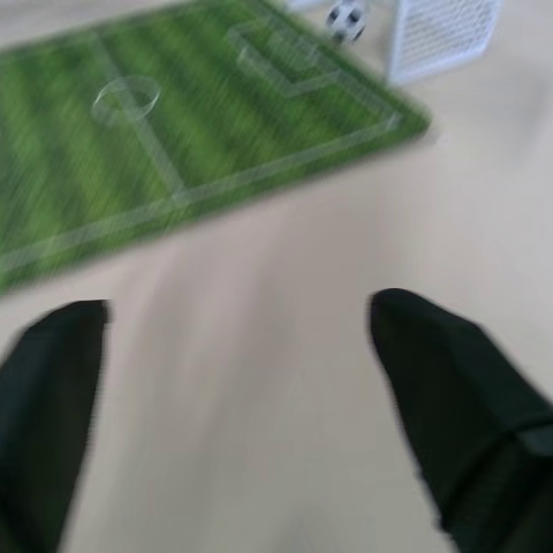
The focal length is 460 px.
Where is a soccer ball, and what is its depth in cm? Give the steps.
Location: (345, 28)
Opposite edges: (326, 21), (365, 21)
Apparent size = 365 - 326 = 39 px
True size: about 2.5 cm
Depth = focal length * true size / apparent size = 460 * 2.5 / 39 = 29.5 cm
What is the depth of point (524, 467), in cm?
6.1
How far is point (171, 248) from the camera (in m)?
0.182
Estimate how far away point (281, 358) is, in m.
0.145
